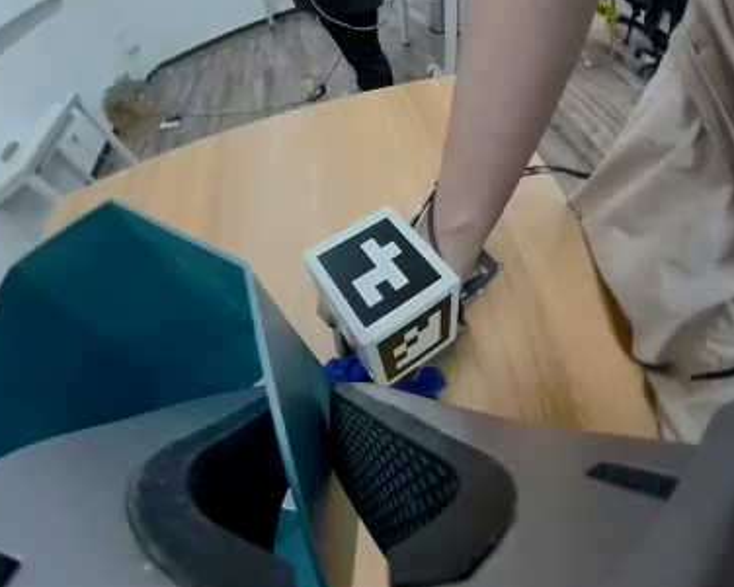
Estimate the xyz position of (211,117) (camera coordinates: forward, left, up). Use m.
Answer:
(1.893, 1.228, 1.398)

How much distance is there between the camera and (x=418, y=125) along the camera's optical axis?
1.660 feet

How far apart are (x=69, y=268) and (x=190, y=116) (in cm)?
270.8

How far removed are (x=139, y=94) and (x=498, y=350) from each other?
12.001ft

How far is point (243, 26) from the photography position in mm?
2453

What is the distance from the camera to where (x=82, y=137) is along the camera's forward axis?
1612 millimetres

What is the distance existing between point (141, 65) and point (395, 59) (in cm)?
317.7

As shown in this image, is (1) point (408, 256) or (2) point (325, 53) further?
(2) point (325, 53)

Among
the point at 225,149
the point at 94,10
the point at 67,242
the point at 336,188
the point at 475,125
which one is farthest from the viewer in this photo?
the point at 94,10

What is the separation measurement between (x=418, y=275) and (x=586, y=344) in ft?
1.061

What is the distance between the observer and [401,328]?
0.158 metres

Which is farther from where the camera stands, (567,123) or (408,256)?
(567,123)

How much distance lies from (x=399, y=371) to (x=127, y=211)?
0.621ft

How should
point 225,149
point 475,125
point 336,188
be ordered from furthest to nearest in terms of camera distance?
1. point 225,149
2. point 336,188
3. point 475,125

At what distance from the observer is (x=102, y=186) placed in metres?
0.567

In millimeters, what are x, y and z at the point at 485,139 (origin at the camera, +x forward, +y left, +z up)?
(170, -79, 96)

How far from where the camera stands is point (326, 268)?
167 millimetres

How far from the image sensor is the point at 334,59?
1973 mm

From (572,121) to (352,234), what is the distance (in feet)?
6.755

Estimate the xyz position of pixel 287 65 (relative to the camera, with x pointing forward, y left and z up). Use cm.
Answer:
(203.6, 64.0, 198.3)

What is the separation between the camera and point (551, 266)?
389 mm

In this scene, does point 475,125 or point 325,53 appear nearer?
point 475,125

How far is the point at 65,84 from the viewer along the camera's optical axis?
133.8 centimetres
